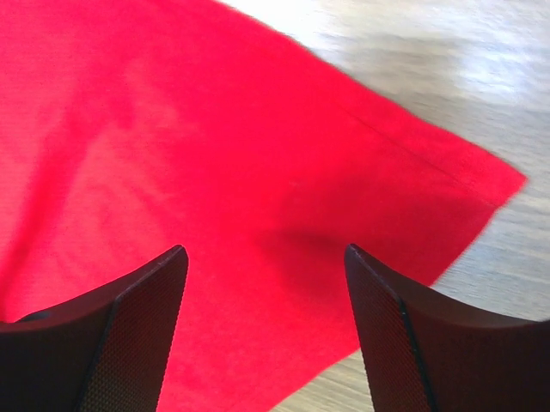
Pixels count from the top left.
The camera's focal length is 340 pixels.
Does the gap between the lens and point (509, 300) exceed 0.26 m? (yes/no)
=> no
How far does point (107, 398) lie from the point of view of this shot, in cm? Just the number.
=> 8.2
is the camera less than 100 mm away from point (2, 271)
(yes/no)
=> no
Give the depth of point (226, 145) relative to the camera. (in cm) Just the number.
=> 17.3
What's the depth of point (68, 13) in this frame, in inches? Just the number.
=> 7.1
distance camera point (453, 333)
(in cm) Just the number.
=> 5.8
